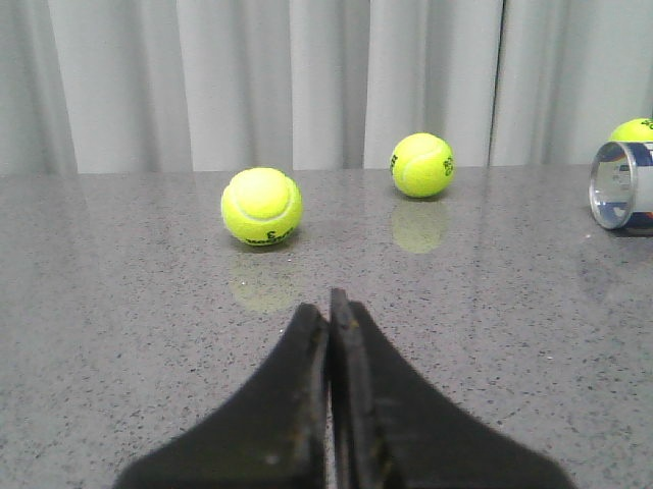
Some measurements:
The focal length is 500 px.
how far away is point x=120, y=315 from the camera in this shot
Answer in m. roughly 0.354 meters
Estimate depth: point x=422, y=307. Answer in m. roughly 0.343 meters
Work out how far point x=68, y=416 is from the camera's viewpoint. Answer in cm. roughly 26.2 centimeters
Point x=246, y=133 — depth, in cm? roughly 67.7 centimeters
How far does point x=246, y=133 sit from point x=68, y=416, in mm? roughly 471 millimeters
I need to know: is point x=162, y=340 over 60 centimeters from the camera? nope
